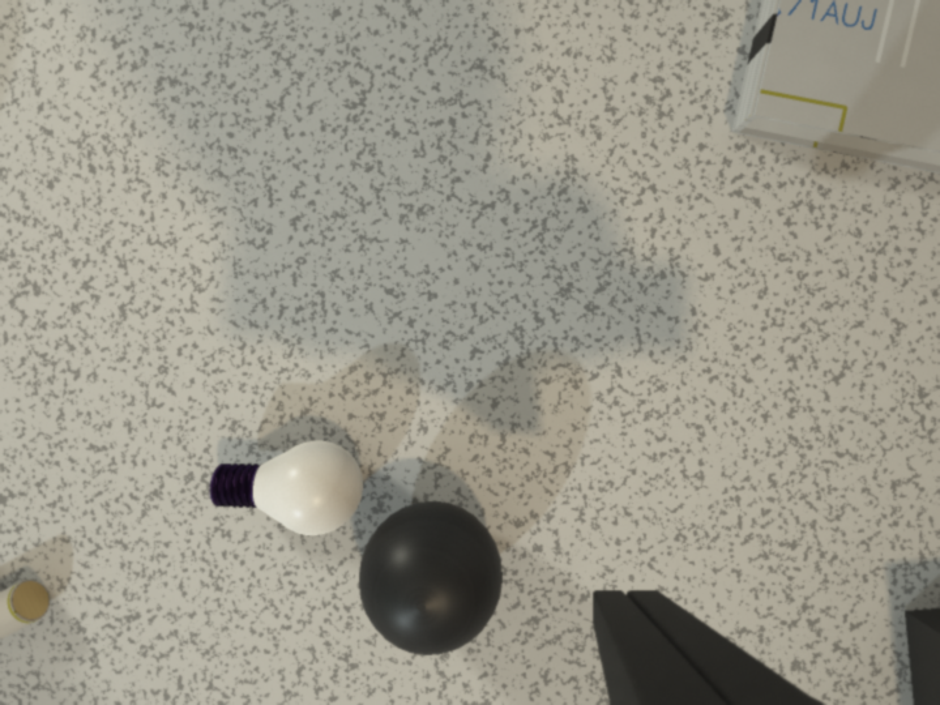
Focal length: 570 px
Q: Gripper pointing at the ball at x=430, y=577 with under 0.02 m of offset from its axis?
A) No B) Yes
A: A)
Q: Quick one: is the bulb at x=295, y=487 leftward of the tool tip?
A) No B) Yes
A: B)
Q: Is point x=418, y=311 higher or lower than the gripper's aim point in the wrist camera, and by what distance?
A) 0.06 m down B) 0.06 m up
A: B)
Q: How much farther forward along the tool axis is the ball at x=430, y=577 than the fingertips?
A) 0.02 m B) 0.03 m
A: B)
